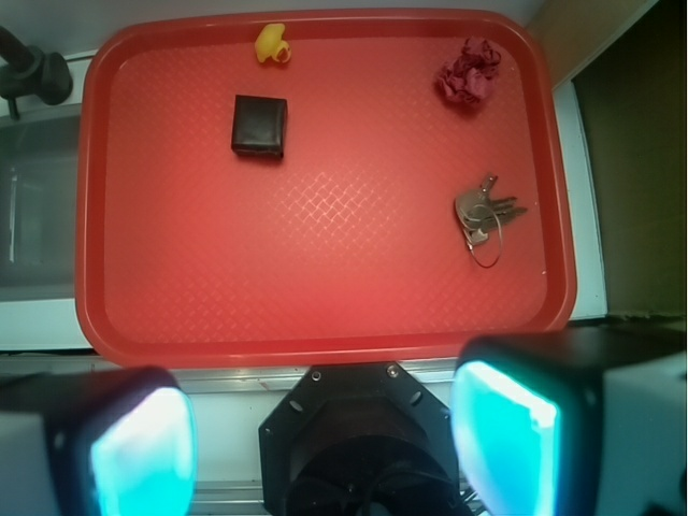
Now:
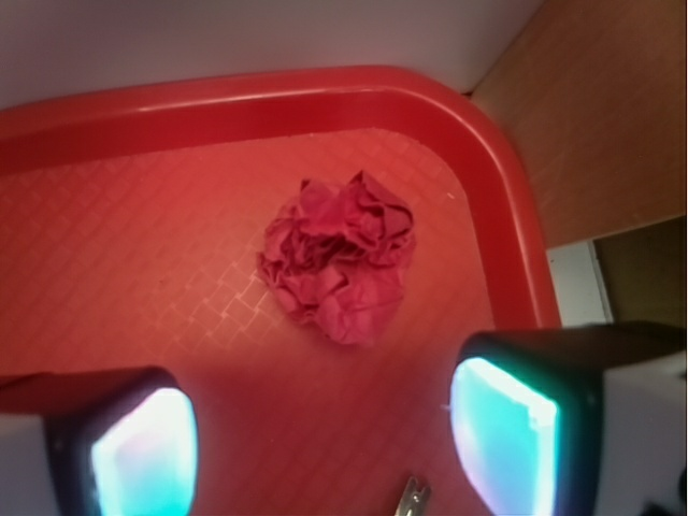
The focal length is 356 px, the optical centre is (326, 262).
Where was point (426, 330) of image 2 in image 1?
[498, 120]
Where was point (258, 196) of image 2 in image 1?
[432, 60]
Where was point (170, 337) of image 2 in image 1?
[396, 108]
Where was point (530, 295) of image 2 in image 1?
[543, 104]
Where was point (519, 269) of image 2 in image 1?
[539, 95]
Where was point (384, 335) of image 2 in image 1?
[481, 119]
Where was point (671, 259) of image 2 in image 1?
[607, 98]
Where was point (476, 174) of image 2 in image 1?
[525, 59]
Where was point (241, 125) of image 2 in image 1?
[428, 30]
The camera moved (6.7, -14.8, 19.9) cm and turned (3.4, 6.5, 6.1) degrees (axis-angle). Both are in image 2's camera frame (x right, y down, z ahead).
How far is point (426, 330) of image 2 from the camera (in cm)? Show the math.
Match in image 1: (498, 120)
Lens distortion: small
Corrected for the turn = (498, 120) rotated by (-3.4, -6.5, -6.1) degrees = (434, 135)
Parallax in y = 135 - 330 = -195 px
Pixels from centre = 135 - 262 = -127 px
Depth = (focal length * move down - pixels from centre * move ahead) / parallax = (356 * (-14.8) - (-127) * 19.9) / (-195) = (-5268.8 - (-2527.3)) / (-195) = -2741.5 / (-195) = 14.1 cm
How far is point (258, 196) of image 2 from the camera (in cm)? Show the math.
Match in image 1: (432, 60)
Lens distortion: too large to triangulate
Depth: about 13.4 cm
